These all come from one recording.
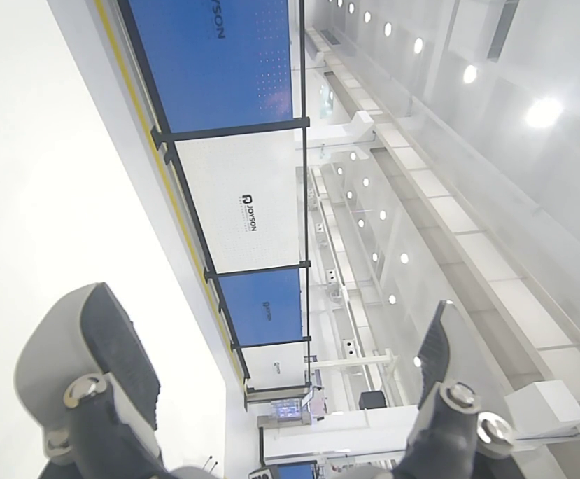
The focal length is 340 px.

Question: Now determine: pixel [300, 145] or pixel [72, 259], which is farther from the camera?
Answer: pixel [300, 145]

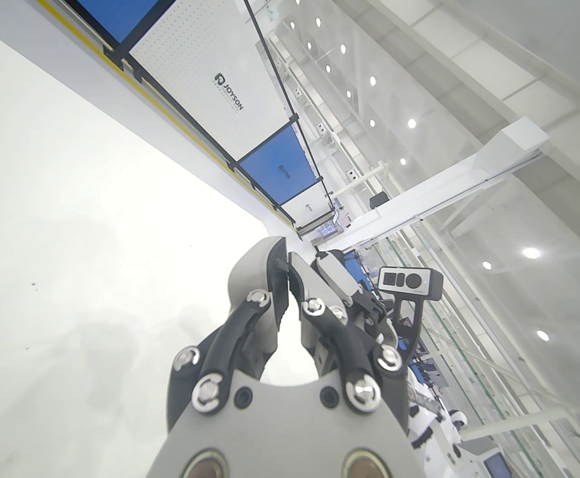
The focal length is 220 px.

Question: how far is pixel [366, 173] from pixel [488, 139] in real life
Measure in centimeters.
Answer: 214 cm

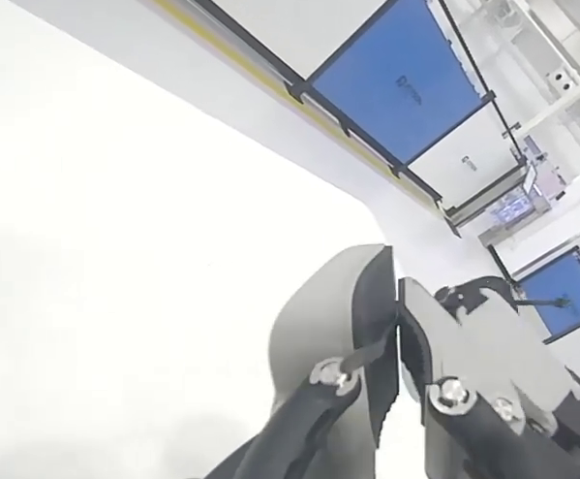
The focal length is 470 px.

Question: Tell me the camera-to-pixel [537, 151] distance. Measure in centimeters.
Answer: 395 cm

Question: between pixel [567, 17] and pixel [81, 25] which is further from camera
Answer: pixel [567, 17]

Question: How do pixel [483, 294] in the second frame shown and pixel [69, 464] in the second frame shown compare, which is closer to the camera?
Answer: pixel [69, 464] in the second frame shown

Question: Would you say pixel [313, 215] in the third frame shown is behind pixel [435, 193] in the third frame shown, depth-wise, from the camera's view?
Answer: no

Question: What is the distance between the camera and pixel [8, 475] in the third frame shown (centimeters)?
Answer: 20 cm

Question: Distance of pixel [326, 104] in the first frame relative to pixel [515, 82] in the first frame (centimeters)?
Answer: 373 cm

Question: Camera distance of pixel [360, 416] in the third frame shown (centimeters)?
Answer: 10 cm

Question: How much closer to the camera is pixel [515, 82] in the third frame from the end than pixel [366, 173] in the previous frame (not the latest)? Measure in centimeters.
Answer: 131 cm

